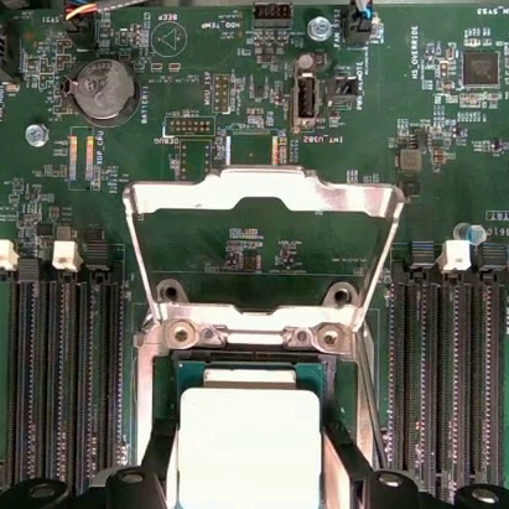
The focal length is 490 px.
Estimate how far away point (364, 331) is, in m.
0.155
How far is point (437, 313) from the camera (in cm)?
15.2
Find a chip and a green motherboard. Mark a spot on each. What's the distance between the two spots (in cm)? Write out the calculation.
Chip: pixel (481, 65), depth ≈ 15.7 cm
Green motherboard: pixel (431, 108), depth ≈ 15.8 cm
Difference across the image ≈ 2.1 cm
Depth difference = 15.8 − 15.7 = 0.1 cm
Distance = √(difference across the image² + depth difference²) = √(2.1² + 0.1²) = 2.1 cm
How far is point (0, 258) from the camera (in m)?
0.148
